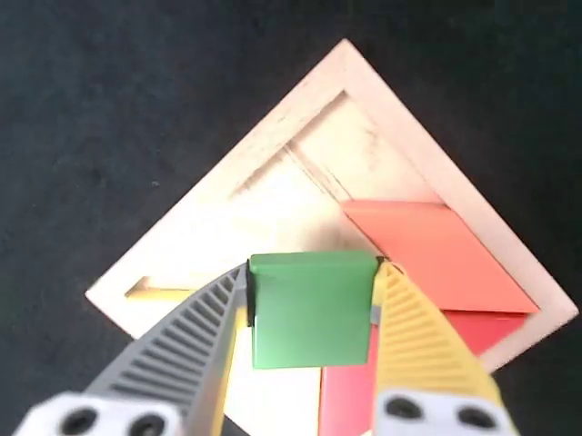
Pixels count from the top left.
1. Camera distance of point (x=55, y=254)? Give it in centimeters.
around 14.4cm
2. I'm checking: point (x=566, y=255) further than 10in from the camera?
no
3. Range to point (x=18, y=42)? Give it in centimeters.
around 12.4cm
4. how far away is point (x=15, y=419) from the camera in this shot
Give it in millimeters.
around 168mm
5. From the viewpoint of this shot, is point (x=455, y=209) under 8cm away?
no
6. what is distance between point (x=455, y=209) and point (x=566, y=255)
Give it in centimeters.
around 4.2cm
